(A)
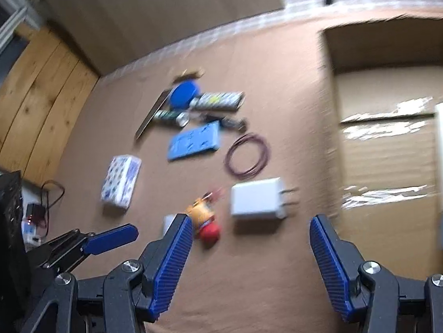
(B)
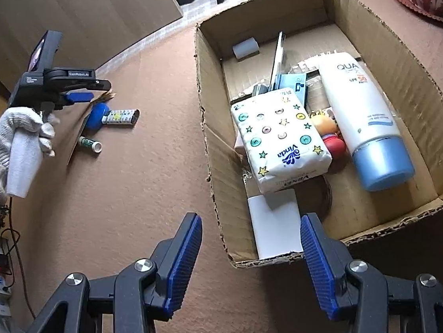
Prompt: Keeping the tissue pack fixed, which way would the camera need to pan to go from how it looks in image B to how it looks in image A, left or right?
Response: Right.

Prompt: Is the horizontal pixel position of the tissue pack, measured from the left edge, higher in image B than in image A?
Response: Yes.

